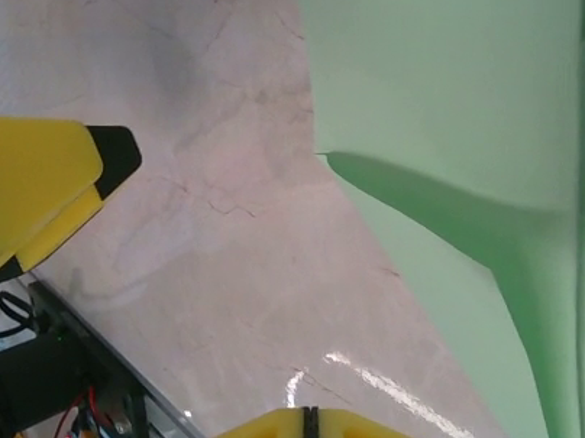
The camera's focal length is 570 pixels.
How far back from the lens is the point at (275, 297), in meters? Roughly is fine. 0.23 meters
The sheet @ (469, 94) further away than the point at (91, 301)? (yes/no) no
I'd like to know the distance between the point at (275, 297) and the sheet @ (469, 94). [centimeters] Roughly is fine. 12 centimeters
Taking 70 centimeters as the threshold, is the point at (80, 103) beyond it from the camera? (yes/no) no
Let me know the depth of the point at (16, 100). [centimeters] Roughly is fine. 43 centimeters
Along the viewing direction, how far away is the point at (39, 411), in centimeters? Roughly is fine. 42 centimeters
